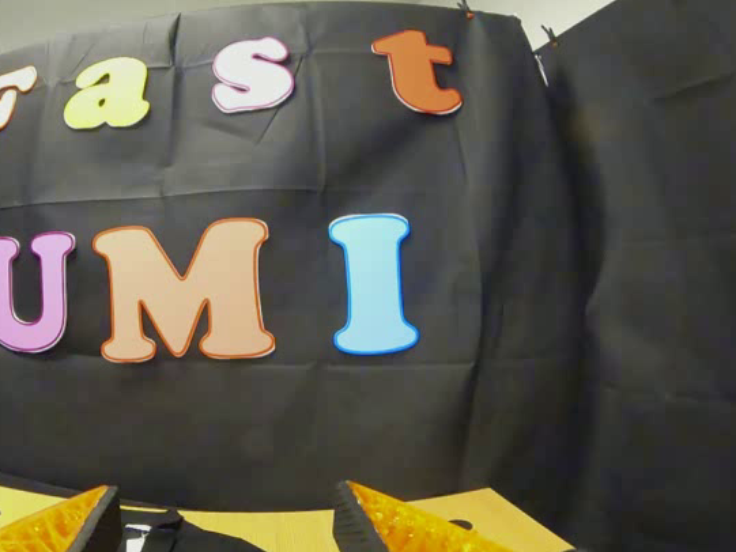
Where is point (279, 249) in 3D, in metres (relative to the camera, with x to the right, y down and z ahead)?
(-0.161, -0.058, 0.823)

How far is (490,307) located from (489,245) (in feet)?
0.445

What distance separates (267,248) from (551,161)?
2.216 ft

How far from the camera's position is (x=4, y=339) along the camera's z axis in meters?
0.708

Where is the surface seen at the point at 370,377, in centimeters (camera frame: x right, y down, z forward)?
(1.1, 20.4, 80.3)

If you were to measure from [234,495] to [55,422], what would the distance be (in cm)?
41.0

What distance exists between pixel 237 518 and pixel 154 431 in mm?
250

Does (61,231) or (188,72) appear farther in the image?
(188,72)

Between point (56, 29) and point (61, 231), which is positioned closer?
point (61, 231)

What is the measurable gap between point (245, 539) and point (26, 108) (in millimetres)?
1222

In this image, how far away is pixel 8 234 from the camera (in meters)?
0.758

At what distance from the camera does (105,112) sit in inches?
33.62

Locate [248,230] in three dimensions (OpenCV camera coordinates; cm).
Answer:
(-22.0, -10.0, 81.9)

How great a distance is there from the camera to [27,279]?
2.433ft

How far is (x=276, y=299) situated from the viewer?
80.5 cm

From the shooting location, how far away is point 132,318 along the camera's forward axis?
756 mm

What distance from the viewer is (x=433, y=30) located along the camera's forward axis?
97.9 centimetres

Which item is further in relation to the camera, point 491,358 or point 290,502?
point 491,358

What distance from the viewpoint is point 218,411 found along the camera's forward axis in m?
0.753

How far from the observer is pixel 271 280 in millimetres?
810

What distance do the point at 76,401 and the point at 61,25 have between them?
4.166ft
